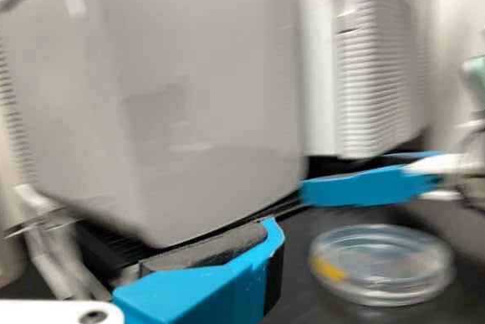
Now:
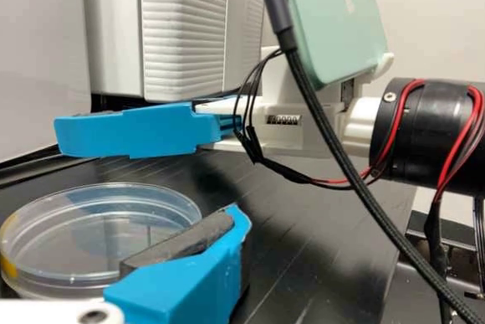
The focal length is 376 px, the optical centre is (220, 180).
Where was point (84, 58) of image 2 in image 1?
[297, 130]
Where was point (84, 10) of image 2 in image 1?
[298, 97]
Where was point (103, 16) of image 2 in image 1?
[310, 99]
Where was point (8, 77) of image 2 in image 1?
[259, 149]
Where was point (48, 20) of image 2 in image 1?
[280, 109]
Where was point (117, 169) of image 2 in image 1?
[330, 210]
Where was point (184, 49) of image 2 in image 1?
[373, 117]
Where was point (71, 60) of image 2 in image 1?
[290, 133]
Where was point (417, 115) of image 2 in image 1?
out of view
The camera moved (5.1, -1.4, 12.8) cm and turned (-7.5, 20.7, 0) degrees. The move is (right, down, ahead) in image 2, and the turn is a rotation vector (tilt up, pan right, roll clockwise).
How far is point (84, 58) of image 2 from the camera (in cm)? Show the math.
Match in image 1: (297, 130)
Lens distortion: small
Without the rotation = (297, 130) rotated by (7.5, -20.7, 0) degrees = (160, 79)
Shift in x = 160 − 84 = 76 px
Pixels from centre = 160 − 220 = -60 px
Depth = (focal length × move right − pixels from centre × move ahead) / shift = (376 × 5.1 − (-60) × 12.8) / 76 = (1917.6 − (-768)) / 76 = 2685.6 / 76 = 35.3 cm
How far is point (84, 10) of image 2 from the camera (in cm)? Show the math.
Match in image 1: (298, 97)
Lens distortion: small
Without the rotation = (298, 97) rotated by (7.5, -20.7, 0) degrees = (161, 44)
Shift in x = 161 − 84 = 77 px
Pixels from centre = 161 − 220 = -59 px
Depth = (focal length × move right − pixels from centre × move ahead) / shift = (376 × 5.1 − (-59) × 12.8) / 77 = (1917.6 − (-755.2)) / 77 = 2672.8 / 77 = 34.7 cm
